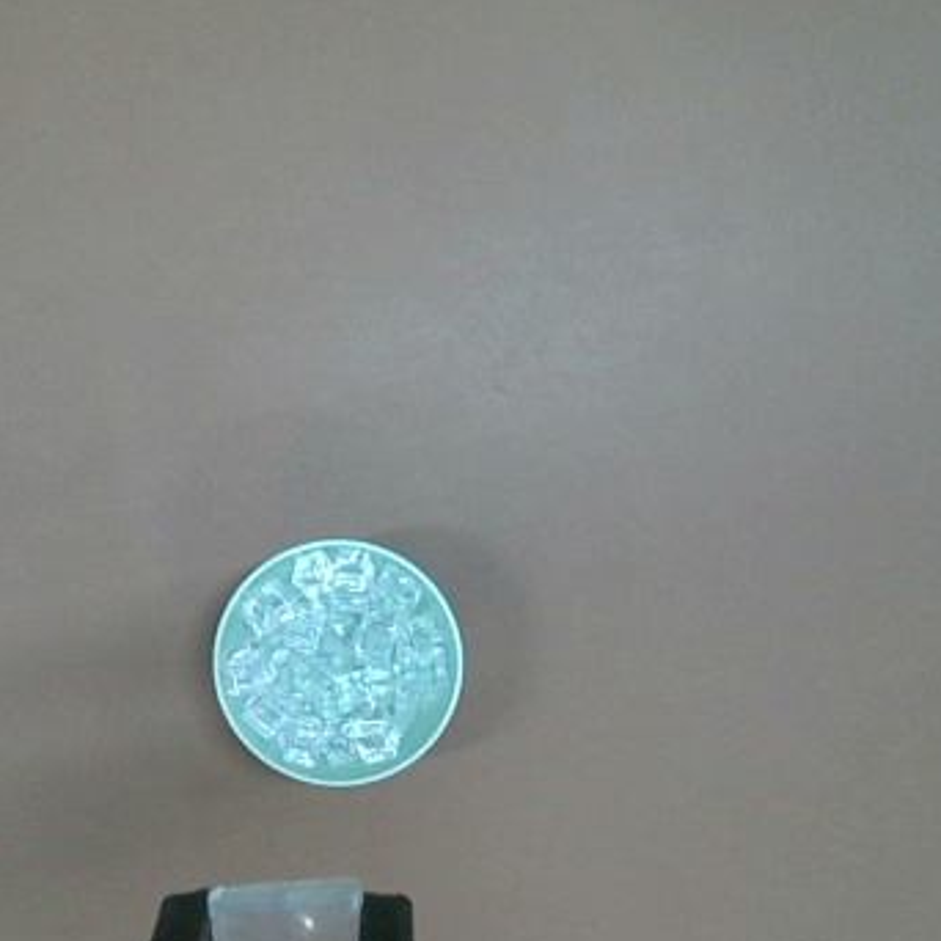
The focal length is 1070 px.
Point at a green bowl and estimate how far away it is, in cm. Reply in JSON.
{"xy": [433, 719], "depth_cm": 57.8}
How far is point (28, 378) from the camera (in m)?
0.61
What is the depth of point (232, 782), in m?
0.63
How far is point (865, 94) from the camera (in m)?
0.59
